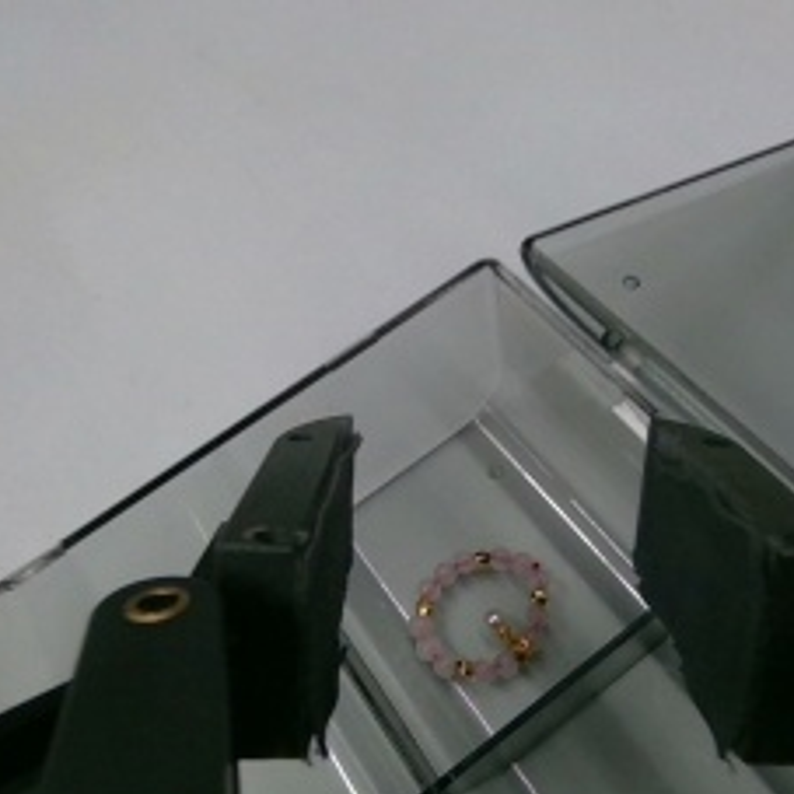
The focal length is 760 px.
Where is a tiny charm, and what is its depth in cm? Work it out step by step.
Pixel: (498, 561)
Endpoints: (479, 550), (479, 680)
Span in the image = 680 − 550 = 130 px
True span ≈ 2.5 cm
Distance = focal length × true span ÷ span in the image = 760 × 2.5 ÷ 130 = 14.6 cm
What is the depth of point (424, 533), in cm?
16.0
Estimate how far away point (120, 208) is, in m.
0.23
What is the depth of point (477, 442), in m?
0.17
